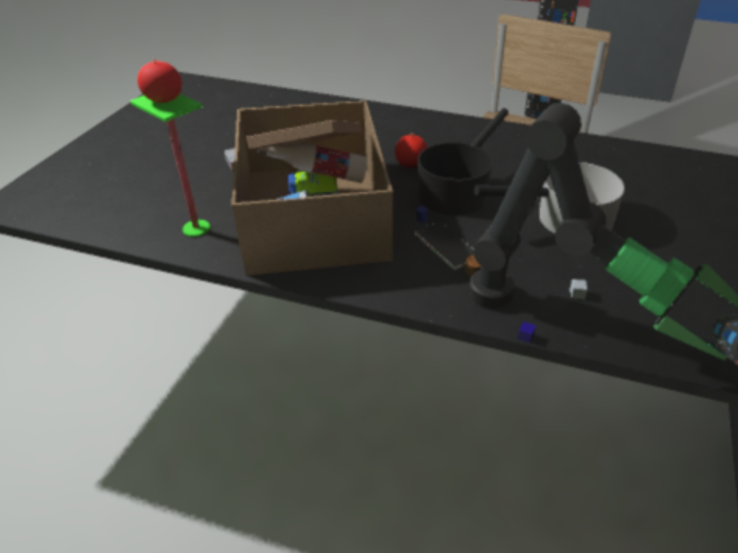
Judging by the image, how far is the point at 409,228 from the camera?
1.414 m

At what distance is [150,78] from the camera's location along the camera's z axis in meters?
1.180

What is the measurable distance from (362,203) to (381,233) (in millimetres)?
83

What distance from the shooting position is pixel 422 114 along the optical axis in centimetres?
183.5

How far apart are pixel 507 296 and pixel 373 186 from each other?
468 mm

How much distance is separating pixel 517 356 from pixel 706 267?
1.255 metres

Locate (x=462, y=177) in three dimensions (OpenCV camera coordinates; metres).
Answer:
(0.233, -0.246, 1.564)

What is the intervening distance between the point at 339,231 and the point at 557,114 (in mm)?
495

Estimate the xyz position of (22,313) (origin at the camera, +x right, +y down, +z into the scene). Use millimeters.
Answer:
(-1269, 131, 2450)

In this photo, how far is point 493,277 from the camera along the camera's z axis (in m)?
1.181

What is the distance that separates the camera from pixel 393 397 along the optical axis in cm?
208.8

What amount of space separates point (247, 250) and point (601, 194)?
80.3 centimetres

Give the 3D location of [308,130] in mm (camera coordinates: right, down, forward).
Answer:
(-112, -278, 1217)

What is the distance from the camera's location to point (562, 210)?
1.020 meters

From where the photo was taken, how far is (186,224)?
56.49 inches

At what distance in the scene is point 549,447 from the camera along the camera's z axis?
1921 mm

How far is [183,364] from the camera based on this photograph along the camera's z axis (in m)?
2.229
